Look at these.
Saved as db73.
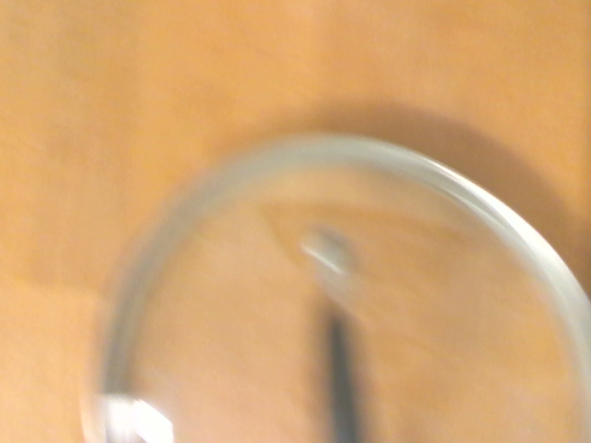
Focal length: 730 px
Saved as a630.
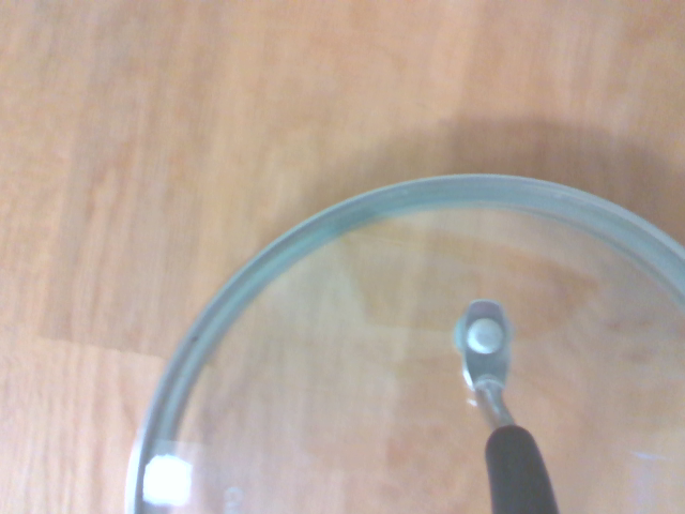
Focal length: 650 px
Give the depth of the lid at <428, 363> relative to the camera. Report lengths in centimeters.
18.5

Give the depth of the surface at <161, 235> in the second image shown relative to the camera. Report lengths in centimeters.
18.5

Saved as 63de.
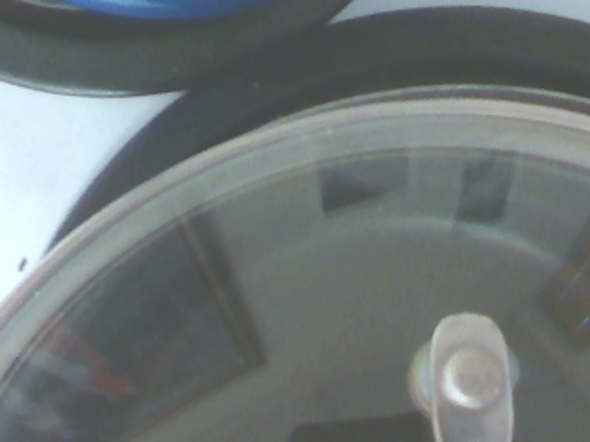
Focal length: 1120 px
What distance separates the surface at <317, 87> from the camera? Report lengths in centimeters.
29.7

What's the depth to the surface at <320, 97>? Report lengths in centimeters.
29.6

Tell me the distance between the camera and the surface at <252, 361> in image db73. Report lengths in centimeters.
27.0

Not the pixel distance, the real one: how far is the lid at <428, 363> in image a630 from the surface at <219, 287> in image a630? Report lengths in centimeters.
6.3

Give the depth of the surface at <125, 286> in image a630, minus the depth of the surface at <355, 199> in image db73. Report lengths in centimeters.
-8.3

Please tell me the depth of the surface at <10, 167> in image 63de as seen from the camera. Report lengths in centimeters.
29.7

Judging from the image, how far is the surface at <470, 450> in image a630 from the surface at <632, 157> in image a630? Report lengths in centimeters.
9.4

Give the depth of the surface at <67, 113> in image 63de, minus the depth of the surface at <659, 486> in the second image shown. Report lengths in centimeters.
11.1

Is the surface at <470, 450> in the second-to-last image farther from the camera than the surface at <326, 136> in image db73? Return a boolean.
False

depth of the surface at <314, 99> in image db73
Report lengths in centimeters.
27.0

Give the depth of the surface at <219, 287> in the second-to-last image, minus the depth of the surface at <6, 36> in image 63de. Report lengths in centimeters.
-10.9

